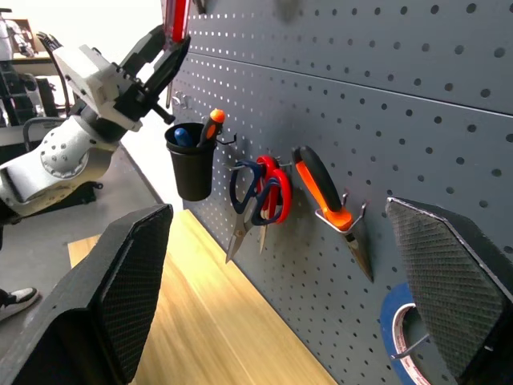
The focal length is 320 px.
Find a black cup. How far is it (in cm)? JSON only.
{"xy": [193, 162], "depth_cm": 45.8}
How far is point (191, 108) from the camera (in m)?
0.648
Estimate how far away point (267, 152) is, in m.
0.445
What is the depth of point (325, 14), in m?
0.298
